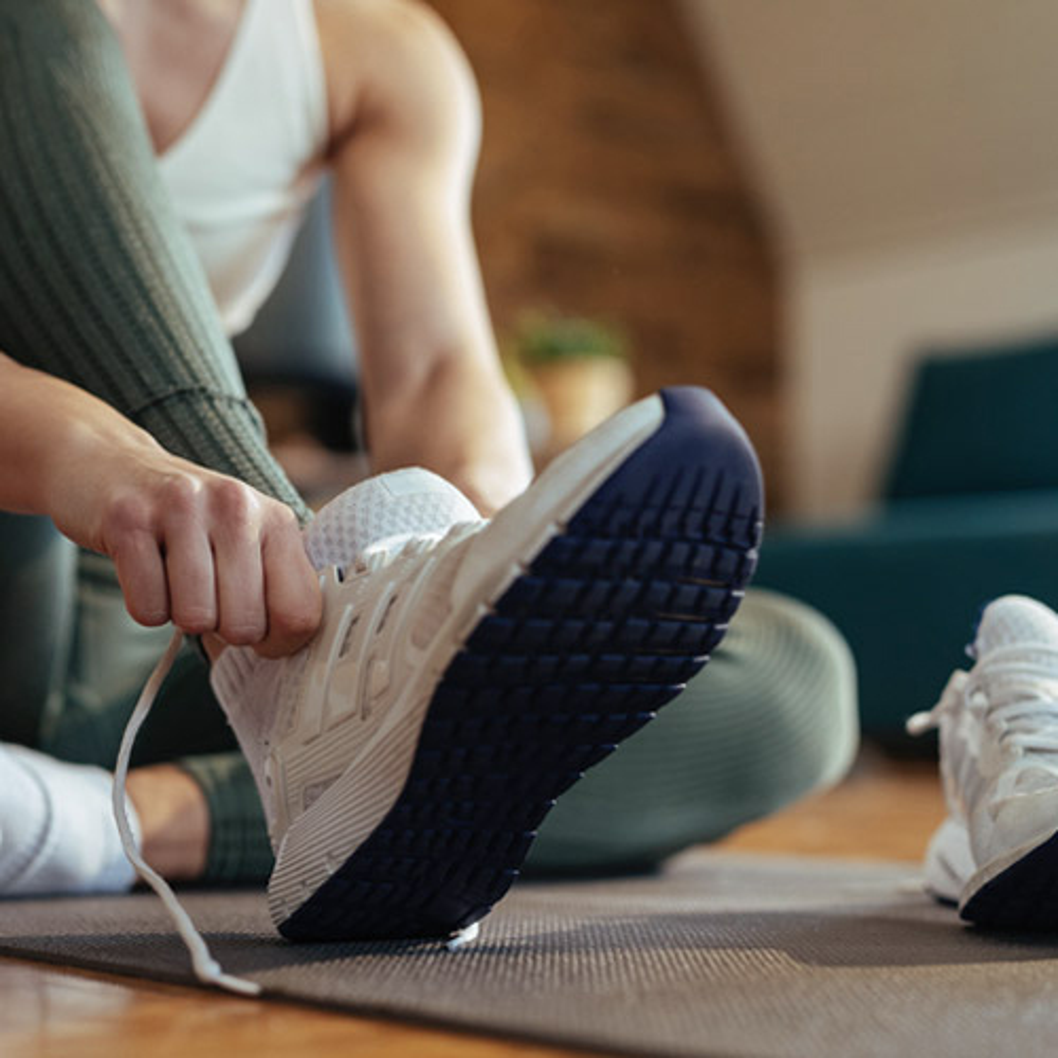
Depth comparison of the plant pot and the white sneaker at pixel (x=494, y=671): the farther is the plant pot.
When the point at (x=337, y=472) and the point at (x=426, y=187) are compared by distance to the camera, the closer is the point at (x=426, y=187).
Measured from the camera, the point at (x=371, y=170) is 1.39 m away.
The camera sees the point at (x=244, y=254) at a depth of 1.46 m.
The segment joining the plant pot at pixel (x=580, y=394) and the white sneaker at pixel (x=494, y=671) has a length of 2.24 m.
